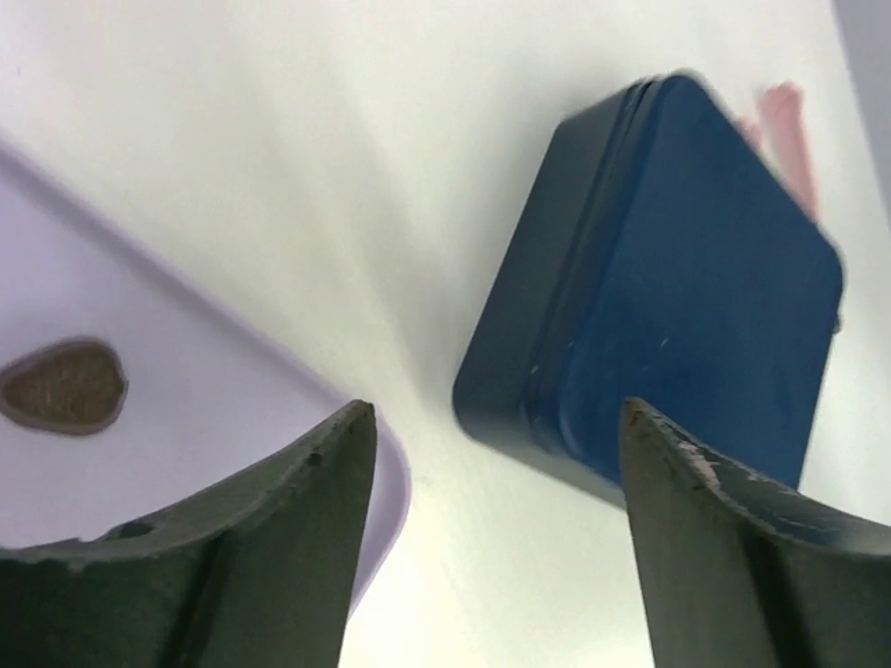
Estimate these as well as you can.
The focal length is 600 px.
Compared with the fingertips, the lilac tray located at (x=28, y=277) sits off to the side by 145 millimeters left.
The distance from the camera to the lilac tray comes out to 185 millimeters.
